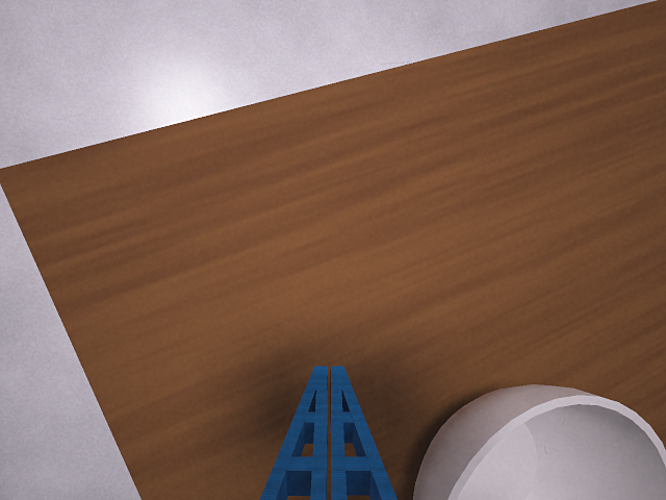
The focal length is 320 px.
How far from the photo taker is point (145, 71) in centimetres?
11.2

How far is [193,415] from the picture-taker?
118 millimetres

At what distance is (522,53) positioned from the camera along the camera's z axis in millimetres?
148

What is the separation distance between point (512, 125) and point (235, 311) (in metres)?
0.15

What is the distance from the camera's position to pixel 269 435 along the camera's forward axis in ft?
0.41

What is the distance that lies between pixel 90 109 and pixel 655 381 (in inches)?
11.36

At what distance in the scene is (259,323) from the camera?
0.12 meters

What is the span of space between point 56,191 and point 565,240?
0.697 feet

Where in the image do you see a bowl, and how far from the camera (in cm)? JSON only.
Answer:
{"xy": [543, 450], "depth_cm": 14.6}

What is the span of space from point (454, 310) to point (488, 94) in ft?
0.33

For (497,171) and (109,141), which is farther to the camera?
(497,171)

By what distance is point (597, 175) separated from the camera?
159 mm

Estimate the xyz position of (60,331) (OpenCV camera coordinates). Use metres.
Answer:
(-0.092, 0.028, 0.108)

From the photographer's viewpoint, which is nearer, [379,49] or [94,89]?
[94,89]

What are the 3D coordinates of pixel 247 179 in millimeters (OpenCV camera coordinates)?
(-33, -27, 121)

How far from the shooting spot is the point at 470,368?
144mm

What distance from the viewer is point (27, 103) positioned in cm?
10.5
